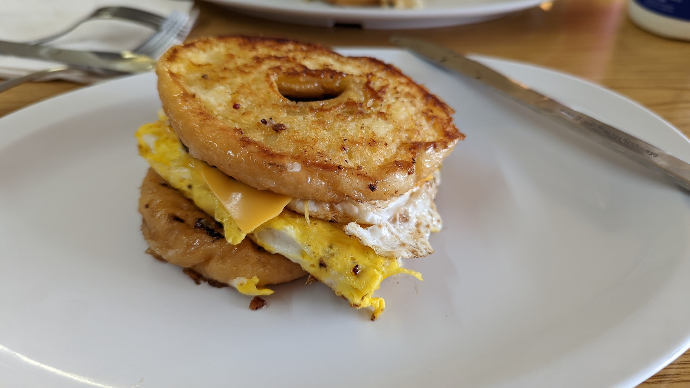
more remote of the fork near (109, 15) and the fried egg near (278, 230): the fork
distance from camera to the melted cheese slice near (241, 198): 7.9 inches
